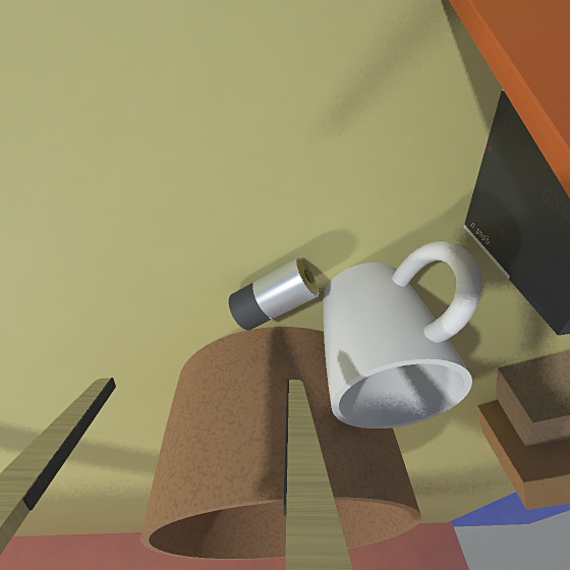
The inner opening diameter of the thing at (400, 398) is 0.06 meters.
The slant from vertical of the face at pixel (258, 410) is 1 deg.
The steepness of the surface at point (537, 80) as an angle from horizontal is 67 deg.
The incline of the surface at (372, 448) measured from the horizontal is 89 deg.
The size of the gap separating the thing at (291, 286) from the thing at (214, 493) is 0.02 meters.
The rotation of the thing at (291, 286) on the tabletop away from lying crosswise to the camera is 33 deg.
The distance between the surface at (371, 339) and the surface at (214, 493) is 0.11 meters.
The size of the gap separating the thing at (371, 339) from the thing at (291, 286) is 0.01 meters.
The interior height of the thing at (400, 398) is 0.07 meters.
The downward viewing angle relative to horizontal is 47 deg.
